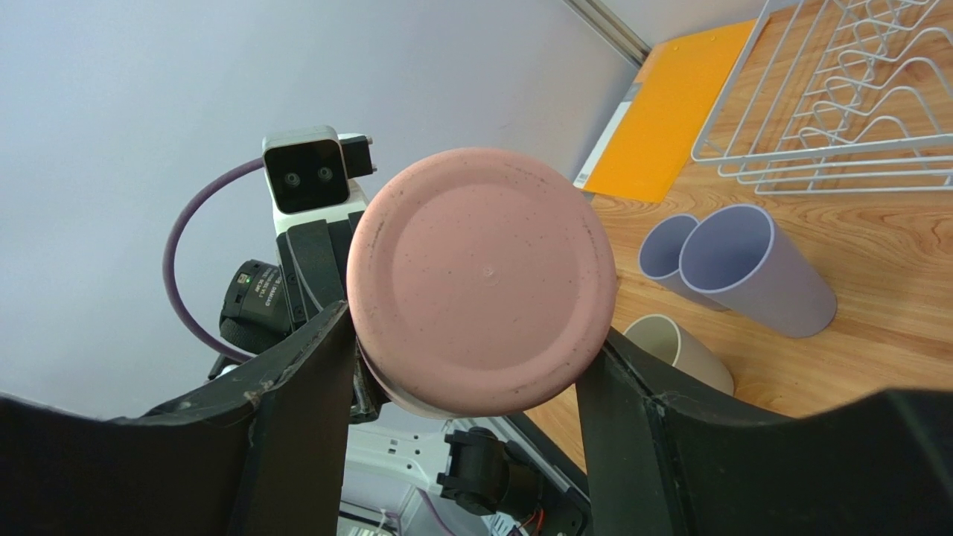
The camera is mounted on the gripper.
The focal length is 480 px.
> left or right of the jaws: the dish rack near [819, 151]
right
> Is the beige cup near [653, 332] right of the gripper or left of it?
right
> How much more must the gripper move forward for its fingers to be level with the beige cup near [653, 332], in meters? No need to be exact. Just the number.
0.18
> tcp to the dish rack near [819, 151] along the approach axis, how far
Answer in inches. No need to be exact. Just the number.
11
